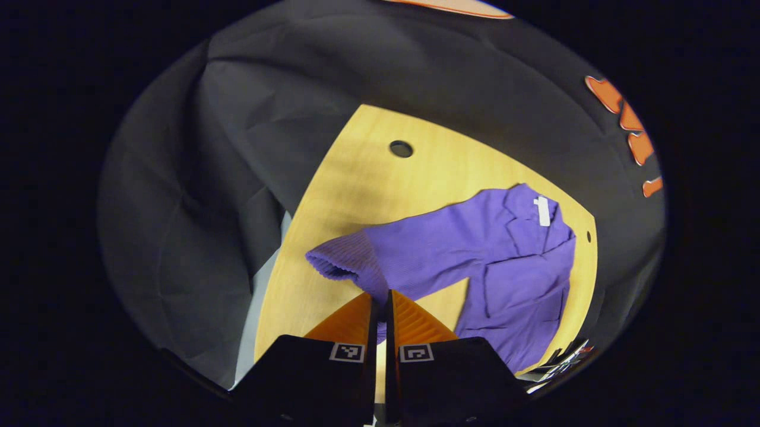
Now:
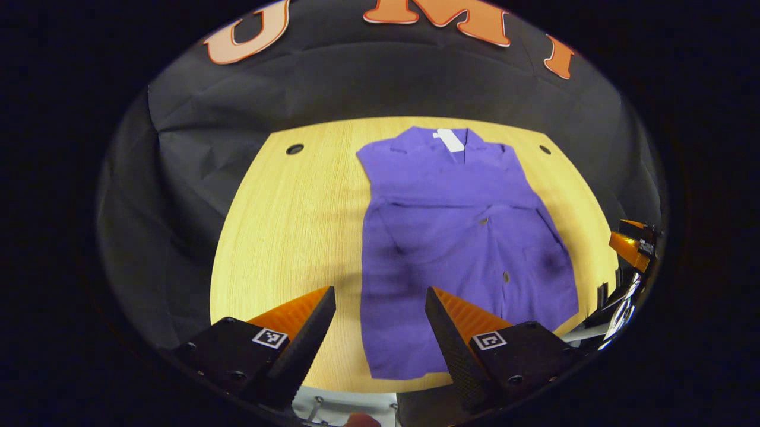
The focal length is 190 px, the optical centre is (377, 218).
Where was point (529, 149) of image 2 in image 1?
[581, 234]
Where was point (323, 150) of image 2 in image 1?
[437, 168]
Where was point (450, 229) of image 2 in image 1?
[517, 304]
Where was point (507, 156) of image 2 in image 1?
[570, 244]
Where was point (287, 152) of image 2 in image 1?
[390, 148]
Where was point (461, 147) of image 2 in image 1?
[547, 222]
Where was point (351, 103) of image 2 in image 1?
[484, 125]
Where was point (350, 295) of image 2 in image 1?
hidden
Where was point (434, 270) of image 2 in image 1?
[497, 333]
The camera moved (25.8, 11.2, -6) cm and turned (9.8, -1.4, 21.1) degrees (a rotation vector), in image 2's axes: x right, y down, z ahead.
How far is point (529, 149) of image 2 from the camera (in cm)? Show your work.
Match in image 1: (581, 234)
Lens distortion: too large to triangulate
Estimated depth ~ 46.2 cm
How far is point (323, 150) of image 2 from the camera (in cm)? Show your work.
Match in image 1: (437, 168)
Lens distortion: too large to triangulate
Estimated depth ~ 48.8 cm
